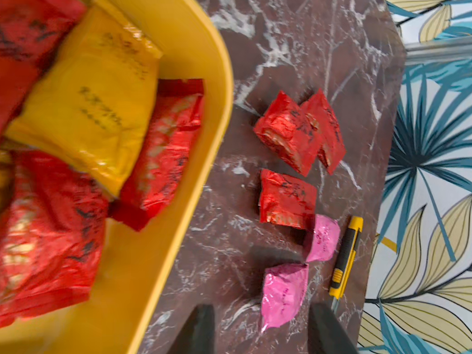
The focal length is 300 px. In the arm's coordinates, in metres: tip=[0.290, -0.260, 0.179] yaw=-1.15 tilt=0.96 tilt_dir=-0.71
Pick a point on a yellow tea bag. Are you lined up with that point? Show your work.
Yellow tea bag: pixel (87, 107)
Spot straight below the gripper: (83, 223)
Error right in the picture: about -0.004 m
Error up in the picture: about 0.061 m
Picture right, in the arm's axes = (cos(yaw), sin(yaw)) = (cos(-1.15), sin(-1.15)) = (0.408, -0.913)
Picture up, in the arm's axes = (-sin(yaw), cos(yaw)) = (0.913, 0.408)
Move = error right * picture right + error up * picture up = -0.004 * (0.408, -0.913) + 0.061 * (0.913, 0.408) = (0.054, 0.029) m
Goal = tip + move = (0.290, -0.260) + (0.054, 0.029) = (0.344, -0.231) m
Length of the move = sqrt(0.054^2 + 0.029^2) = 0.061 m
Lined up (within 0.02 m)? 0.061 >= 0.02, so no
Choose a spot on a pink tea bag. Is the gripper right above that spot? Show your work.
Pink tea bag: pixel (320, 241)
Spot straight below the gripper: (83, 223)
Error right in the picture: about 0.266 m
Error up in the picture: about -0.096 m
Picture right, in the arm's axes = (cos(yaw), sin(yaw)) = (cos(-1.15), sin(-1.15)) = (0.408, -0.913)
Picture up, in the arm's axes = (-sin(yaw), cos(yaw)) = (0.913, 0.408)
Move = error right * picture right + error up * picture up = 0.266 * (0.408, -0.913) + (-0.096) * (0.913, 0.408) = (0.021, -0.282) m
Goal = tip + move = (0.290, -0.260) + (0.021, -0.282) = (0.311, -0.542) m
Length of the move = sqrt(0.021^2 + (-0.282)^2) = 0.283 m
Lined up (within 0.02 m)? 0.283 >= 0.02, so no
